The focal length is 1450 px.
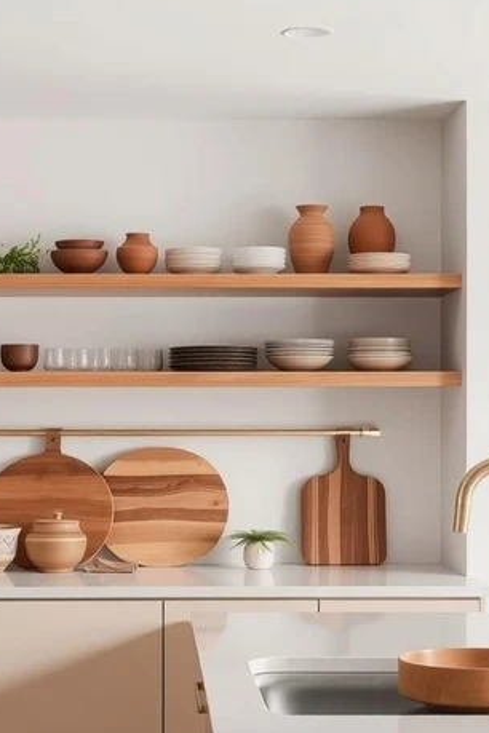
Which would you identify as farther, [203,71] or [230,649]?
[203,71]

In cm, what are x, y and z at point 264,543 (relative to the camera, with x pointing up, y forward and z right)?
(-55, 450, 6)

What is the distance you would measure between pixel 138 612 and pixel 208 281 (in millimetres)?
1033

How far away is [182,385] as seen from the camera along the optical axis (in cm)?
449

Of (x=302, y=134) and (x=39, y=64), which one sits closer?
(x=39, y=64)

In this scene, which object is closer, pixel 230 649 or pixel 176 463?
pixel 230 649

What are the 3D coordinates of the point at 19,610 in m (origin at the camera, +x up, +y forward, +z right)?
(-0.70, 4.13, -0.64)

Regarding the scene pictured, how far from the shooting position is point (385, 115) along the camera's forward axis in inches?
190

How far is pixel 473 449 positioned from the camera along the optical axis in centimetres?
458

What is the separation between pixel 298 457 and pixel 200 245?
780 mm

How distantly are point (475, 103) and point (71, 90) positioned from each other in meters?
1.25

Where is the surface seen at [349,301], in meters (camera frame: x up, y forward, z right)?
(0.22, 4.90, 0.35)

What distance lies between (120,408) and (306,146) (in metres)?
1.07

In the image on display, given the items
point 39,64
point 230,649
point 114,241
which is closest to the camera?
point 230,649

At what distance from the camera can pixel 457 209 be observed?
185 inches

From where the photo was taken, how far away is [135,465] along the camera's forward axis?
4.80 meters

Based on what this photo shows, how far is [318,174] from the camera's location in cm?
489

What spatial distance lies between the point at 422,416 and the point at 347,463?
305mm

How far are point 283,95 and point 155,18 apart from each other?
3.05 ft

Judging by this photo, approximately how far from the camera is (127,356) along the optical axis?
4577mm

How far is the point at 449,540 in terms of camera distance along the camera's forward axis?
473 cm

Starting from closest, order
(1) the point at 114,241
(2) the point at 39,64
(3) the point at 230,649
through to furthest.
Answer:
(3) the point at 230,649 < (2) the point at 39,64 < (1) the point at 114,241

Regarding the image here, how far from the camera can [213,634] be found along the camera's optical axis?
10.1 ft
